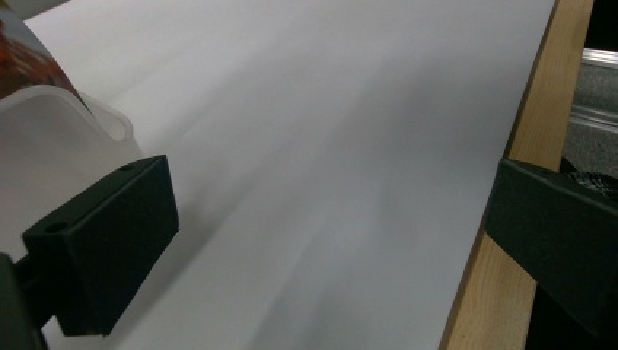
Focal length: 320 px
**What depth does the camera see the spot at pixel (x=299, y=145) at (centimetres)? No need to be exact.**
21 centimetres

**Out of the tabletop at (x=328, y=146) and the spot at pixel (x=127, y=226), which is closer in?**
the spot at pixel (x=127, y=226)

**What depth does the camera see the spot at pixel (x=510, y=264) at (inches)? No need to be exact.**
6 inches

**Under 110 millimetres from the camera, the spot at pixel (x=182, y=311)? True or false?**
false

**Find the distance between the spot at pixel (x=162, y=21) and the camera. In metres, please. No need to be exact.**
0.34 metres

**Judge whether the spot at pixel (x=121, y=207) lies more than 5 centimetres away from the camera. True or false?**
true

